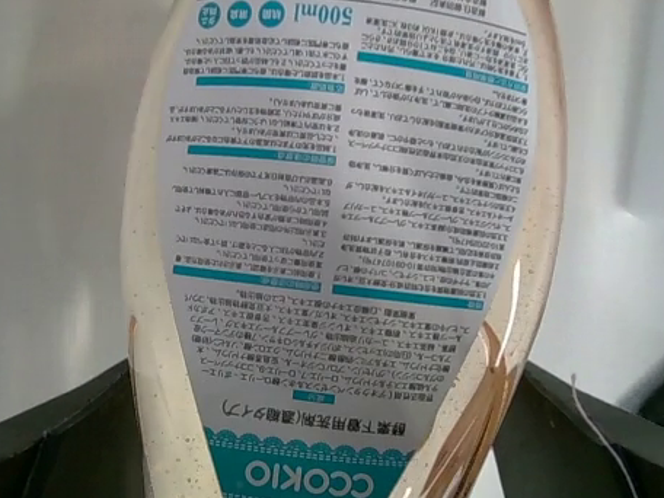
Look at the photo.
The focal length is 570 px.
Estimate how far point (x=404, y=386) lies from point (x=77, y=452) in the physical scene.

0.054 m

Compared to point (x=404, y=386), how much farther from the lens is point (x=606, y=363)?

0.305 m

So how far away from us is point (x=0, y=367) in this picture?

0.158 m

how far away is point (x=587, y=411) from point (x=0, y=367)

0.151 m

